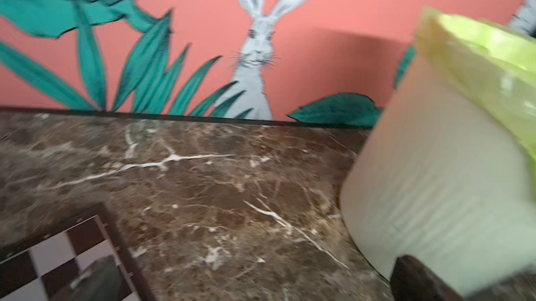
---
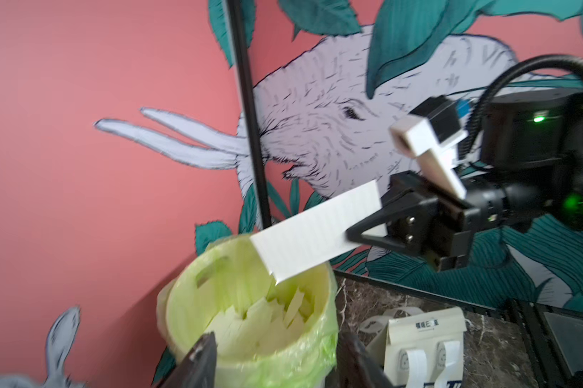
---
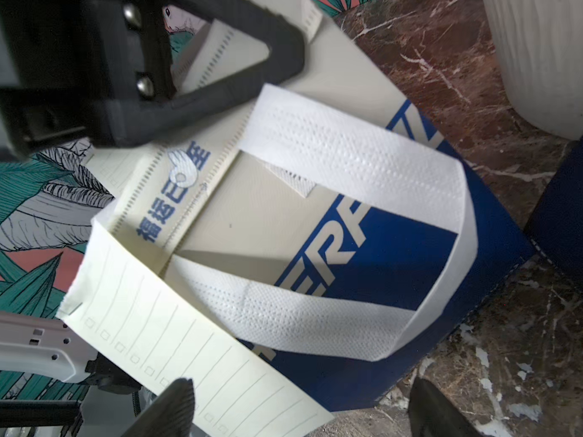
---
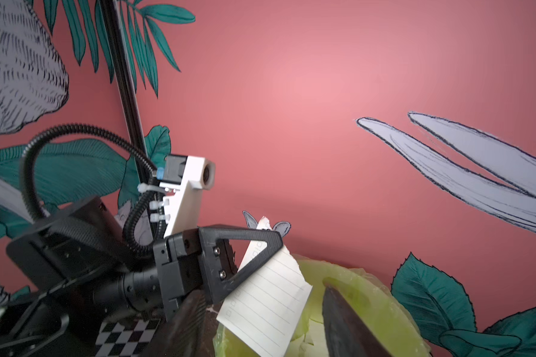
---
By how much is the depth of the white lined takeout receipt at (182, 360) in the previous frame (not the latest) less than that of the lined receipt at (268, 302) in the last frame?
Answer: 50 mm
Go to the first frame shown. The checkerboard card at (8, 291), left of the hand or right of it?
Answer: Left
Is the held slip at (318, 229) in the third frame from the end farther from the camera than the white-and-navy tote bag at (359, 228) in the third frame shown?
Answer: Yes
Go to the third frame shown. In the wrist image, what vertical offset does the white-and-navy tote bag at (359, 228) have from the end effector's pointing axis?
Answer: Up: 20 mm
